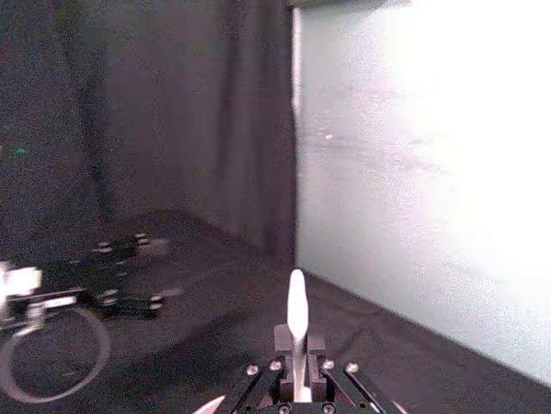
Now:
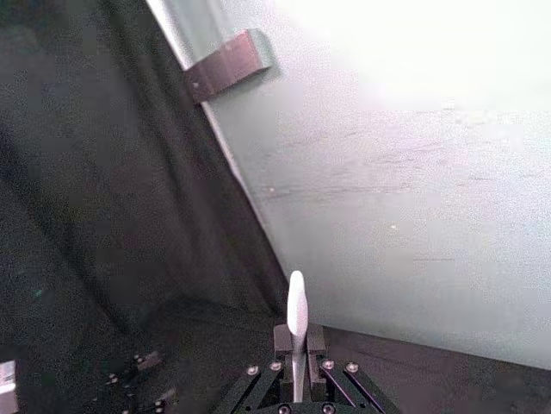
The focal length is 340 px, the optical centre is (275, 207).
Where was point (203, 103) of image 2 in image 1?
[295, 8]
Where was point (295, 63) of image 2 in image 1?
out of view
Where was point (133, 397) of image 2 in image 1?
[124, 278]
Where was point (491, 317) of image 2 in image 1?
[514, 358]
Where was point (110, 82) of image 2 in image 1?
out of view
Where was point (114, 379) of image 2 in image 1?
[106, 249]
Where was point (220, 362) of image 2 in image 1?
[222, 287]
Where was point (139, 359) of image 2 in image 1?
[142, 239]
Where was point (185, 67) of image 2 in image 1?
out of view
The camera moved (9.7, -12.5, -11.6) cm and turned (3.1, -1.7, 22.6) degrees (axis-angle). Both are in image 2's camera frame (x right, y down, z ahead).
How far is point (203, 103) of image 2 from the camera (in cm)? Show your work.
Same point in image 1: (295, 8)
Lens distortion: small
Corrected for the turn = (295, 8) rotated by (-3.1, 1.7, -22.6) degrees = (232, 37)
Parallax in y = 37 − 103 = -66 px
Pixels from centre = 37 − 207 = -170 px
Depth = (focal length × move down − pixels from centre × move ahead) ÷ parallax = (340 × (-12.5) − (-170) × (-11.6)) ÷ (-66) = (-4250 − 1972) ÷ (-66) = -6222 ÷ (-66) = 94.3 cm
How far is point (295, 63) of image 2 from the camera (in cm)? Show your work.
Same point in image 1: out of view, so can't triangulate
Depth by eye ≈ 74.7 cm
